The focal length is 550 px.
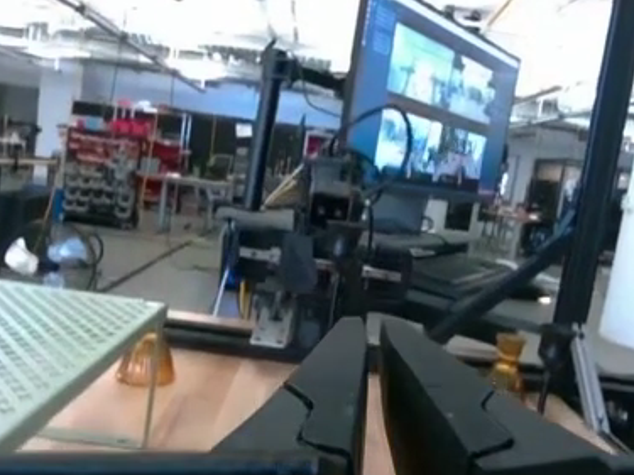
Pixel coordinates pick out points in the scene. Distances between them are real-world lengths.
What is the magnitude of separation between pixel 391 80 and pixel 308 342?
49.5 centimetres

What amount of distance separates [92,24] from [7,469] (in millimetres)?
5129

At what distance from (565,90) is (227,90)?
107.58 inches

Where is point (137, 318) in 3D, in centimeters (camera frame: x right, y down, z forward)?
(-14.5, 6.6, 44.2)

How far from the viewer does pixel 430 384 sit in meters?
0.075

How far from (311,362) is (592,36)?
4.730 meters

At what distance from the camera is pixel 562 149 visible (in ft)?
13.915

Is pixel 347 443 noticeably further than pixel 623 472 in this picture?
Yes

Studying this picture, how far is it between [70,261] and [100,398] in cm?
295.5

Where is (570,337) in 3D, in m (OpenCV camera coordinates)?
(0.318, 0.125, 0.678)

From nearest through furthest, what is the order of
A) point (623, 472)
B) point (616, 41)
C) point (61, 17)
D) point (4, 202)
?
point (623, 472) → point (616, 41) → point (4, 202) → point (61, 17)

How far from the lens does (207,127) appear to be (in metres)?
4.548

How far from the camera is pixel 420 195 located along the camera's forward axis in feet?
3.539

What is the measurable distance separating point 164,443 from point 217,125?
422.7 centimetres

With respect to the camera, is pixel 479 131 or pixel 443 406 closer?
pixel 443 406

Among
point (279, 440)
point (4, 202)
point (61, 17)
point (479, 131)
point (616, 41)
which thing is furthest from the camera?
point (61, 17)

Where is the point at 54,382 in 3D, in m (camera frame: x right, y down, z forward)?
(-0.150, 0.083, 0.312)

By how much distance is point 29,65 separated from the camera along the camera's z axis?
4.565m

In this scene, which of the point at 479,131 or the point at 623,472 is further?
the point at 479,131

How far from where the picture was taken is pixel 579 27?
13.363 feet

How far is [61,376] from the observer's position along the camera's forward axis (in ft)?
1.050

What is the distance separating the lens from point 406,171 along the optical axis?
1015 mm

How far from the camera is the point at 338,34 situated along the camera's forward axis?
4507 millimetres
